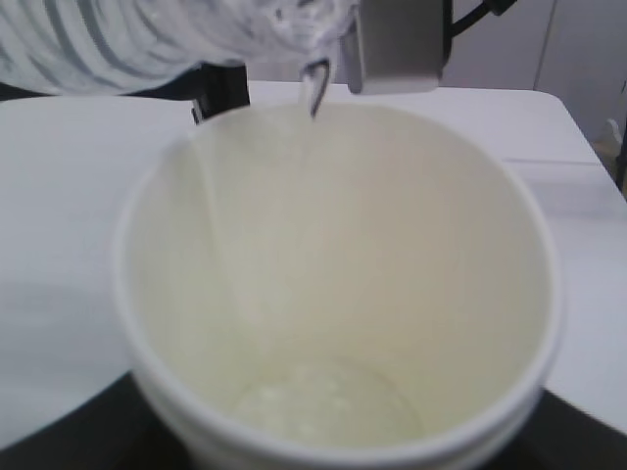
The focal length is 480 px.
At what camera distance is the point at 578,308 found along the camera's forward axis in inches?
9.93

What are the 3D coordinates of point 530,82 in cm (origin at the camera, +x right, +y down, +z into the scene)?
(64.3, -40.5, 144.1)

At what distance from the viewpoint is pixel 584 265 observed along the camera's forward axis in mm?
281

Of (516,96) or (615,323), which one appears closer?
(615,323)

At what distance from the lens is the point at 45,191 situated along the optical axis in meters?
0.366

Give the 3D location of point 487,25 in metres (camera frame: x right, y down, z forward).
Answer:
(0.484, -0.538, 1.354)

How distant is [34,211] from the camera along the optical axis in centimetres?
34.2

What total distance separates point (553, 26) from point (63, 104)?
4.280ft

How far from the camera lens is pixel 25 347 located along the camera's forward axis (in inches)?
9.38

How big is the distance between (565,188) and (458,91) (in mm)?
217

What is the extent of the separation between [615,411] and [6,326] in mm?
288

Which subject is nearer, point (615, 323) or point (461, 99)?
point (615, 323)

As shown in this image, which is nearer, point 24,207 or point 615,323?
point 615,323

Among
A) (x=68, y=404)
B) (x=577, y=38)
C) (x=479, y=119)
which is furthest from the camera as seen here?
(x=577, y=38)

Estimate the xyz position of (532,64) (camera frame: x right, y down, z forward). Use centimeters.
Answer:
(63.3, -44.9, 140.7)

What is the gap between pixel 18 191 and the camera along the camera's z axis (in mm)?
366

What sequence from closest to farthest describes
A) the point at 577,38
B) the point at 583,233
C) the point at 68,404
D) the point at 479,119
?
the point at 68,404
the point at 583,233
the point at 479,119
the point at 577,38

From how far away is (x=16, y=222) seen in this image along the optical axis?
331mm

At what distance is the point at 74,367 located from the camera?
0.743 feet

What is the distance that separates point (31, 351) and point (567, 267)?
289 millimetres

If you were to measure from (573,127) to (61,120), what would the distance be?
1.605ft

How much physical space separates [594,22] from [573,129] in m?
1.130

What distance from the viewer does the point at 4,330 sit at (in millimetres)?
247
